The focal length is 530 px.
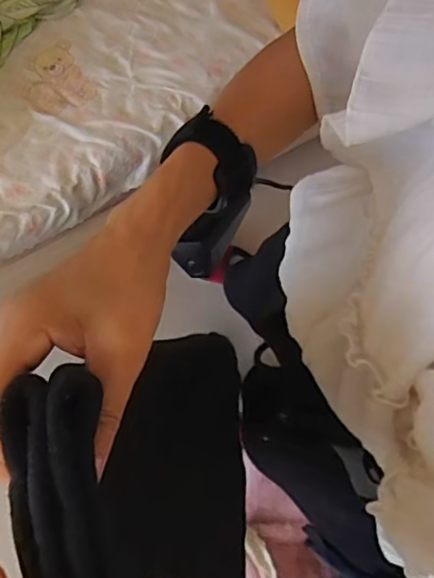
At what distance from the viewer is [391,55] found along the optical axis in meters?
0.234

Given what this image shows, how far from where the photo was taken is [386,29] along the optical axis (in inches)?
9.19

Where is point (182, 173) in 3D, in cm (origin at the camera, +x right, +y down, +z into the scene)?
(-1.8, -6.1, 27.9)

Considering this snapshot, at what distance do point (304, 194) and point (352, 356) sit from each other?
0.169 metres

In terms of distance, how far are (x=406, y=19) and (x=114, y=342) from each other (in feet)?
0.626

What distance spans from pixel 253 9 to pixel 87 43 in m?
0.306

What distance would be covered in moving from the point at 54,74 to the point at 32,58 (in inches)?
2.25

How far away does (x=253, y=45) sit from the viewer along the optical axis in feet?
2.850

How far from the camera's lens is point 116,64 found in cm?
86.0

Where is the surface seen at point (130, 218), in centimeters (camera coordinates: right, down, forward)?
(-4.3, -3.4, 26.1)

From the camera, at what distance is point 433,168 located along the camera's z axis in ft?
0.888

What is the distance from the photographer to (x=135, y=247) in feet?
0.841

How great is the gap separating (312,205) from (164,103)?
498mm

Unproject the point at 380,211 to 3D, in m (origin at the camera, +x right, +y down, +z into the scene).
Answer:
(0.098, -0.049, 0.337)

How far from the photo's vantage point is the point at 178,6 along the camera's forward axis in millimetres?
881

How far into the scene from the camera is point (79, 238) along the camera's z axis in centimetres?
104.0

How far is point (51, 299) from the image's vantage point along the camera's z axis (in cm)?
22.8
